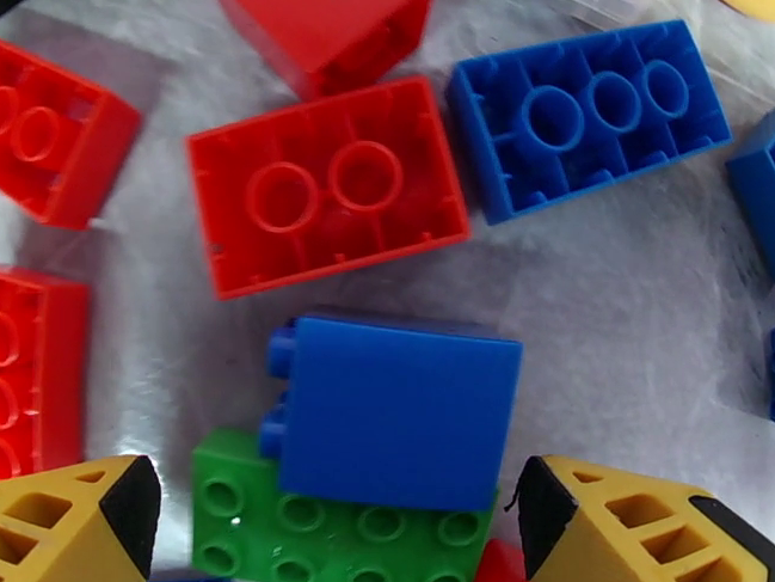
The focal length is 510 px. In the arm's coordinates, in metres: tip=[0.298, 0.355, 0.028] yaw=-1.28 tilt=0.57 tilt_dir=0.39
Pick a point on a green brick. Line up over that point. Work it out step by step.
Green brick: at (259, 533)
Going straight down, the gripper lands at: (345, 488)
Offset right in the image: about -0.018 m
Offset up in the image: about -0.011 m
Image right, in the arm's axes = (cos(yaw), sin(yaw)) = (cos(-1.28), sin(-1.28)) = (0.287, -0.958)
Image up, in the arm's axes = (-sin(yaw), cos(yaw)) = (0.958, 0.287)
Move = offset right * image right + offset up * image up = -0.018 * (0.287, -0.958) + (-0.011) * (0.958, 0.287) = (-0.016, 0.014) m
New position = tip + move = (0.298, 0.355) + (-0.016, 0.014) = (0.282, 0.369) m
Length of the move = sqrt((-0.016)^2 + 0.014^2) = 0.021 m
Already lined up (within 0.02 m)? 0.021 >= 0.02, so no
